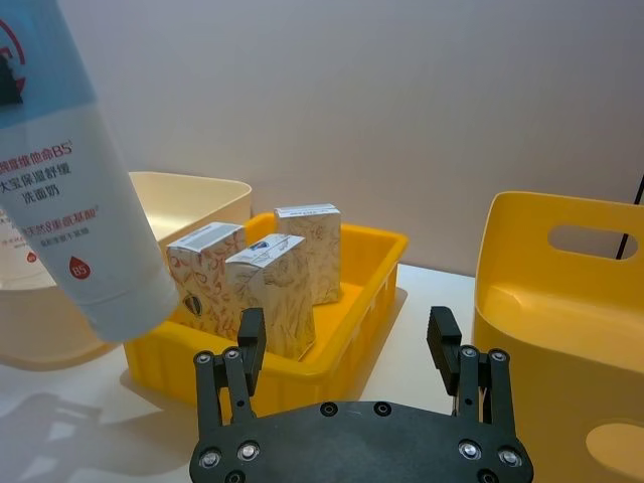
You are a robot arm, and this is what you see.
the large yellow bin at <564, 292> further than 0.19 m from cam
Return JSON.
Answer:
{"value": true}
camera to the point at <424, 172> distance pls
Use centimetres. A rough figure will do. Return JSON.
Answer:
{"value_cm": 47}
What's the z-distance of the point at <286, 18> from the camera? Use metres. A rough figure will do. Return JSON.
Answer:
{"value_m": 0.47}
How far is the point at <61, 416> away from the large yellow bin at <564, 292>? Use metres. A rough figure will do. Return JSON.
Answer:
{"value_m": 0.48}
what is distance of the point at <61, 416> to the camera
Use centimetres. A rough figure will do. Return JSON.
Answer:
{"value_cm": 28}
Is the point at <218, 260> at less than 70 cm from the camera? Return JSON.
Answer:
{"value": true}
